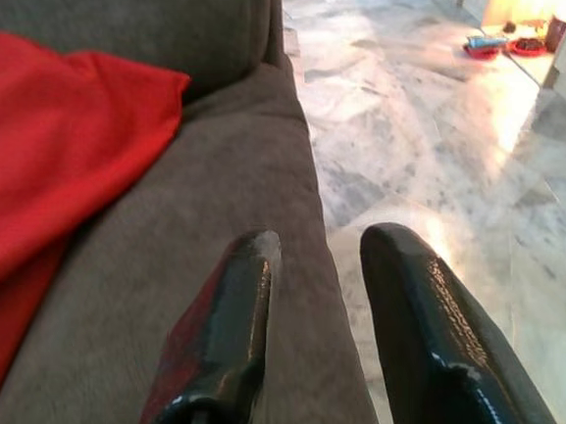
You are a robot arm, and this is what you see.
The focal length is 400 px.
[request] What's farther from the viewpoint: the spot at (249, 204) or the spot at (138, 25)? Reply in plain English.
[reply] The spot at (138, 25) is further.
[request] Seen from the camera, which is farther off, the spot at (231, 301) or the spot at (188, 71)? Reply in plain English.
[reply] The spot at (188, 71) is deeper.
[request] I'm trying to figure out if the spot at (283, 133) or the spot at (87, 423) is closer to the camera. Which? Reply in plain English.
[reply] The spot at (87, 423).
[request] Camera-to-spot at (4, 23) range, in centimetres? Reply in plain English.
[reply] Its depth is about 42.6 cm.
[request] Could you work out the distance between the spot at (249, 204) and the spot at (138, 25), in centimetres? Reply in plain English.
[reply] It's about 24.9 cm.
